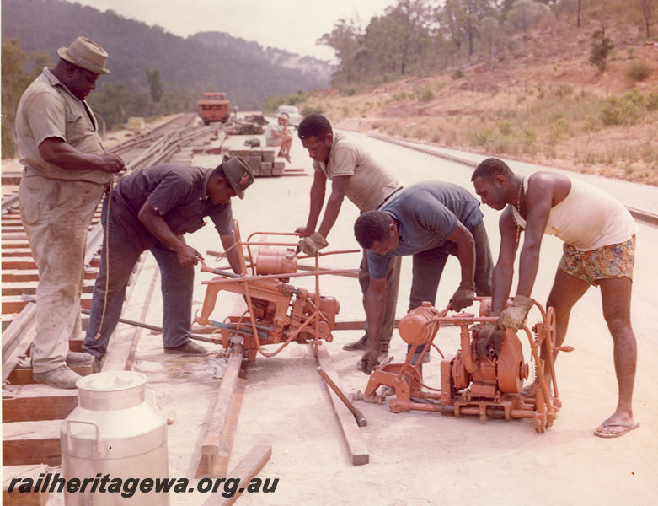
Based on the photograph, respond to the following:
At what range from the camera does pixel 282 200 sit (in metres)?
15.1

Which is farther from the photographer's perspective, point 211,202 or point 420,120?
point 420,120

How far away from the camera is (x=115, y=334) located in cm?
620

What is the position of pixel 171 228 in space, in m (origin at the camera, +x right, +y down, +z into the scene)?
(-1.22, -0.19, 5.50)

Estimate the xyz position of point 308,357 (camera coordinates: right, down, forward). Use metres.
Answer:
(-0.17, 0.90, 6.12)

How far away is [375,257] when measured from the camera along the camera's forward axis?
5246 mm

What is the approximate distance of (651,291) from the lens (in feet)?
25.7

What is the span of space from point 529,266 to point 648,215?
8.64 metres

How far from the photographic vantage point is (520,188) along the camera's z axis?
445 centimetres

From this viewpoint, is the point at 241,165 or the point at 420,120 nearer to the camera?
the point at 241,165

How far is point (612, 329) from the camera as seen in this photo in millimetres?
4445

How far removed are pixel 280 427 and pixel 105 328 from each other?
5.44 ft

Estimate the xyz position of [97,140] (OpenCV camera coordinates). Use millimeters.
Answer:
(-1543, -749, 4727)

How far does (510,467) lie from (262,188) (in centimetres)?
1355

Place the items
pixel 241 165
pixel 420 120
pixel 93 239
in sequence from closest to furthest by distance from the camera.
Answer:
pixel 241 165, pixel 93 239, pixel 420 120

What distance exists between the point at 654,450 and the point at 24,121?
4.25 m

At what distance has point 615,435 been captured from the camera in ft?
13.9

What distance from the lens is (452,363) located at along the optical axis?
15.4 ft

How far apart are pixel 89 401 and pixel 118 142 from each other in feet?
101

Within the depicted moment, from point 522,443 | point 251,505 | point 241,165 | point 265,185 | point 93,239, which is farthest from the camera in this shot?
point 265,185

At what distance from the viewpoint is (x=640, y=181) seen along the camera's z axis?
16.8 meters

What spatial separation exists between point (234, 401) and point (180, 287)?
134cm
